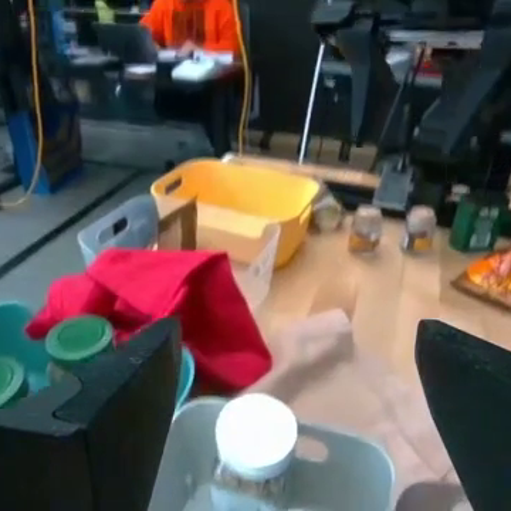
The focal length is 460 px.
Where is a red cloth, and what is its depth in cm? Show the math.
Pixel: (139, 286)
Endpoints: (65, 276), (259, 334)
Span in pixels = sqrt((259 - 65)^2 + (334 - 276)^2) = 202 px
Actual span: about 19.9 cm
Distance = focal length * actual span / span in pixels = 460 * 19.9 / 202 = 45.3 cm
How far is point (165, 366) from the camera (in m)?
0.090
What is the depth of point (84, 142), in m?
3.882
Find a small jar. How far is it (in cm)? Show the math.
Pixel: (257, 427)
Endpoints: (218, 450), (293, 456)
Span in pixels = sqrt((293 - 218)^2 + (456 - 450)^2) = 75 px
Actual span: about 4.1 cm
Distance = focal length * actual span / span in pixels = 460 * 4.1 / 75 = 25.1 cm
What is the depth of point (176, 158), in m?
3.545
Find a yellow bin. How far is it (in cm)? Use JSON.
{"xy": [247, 189], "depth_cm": 70.2}
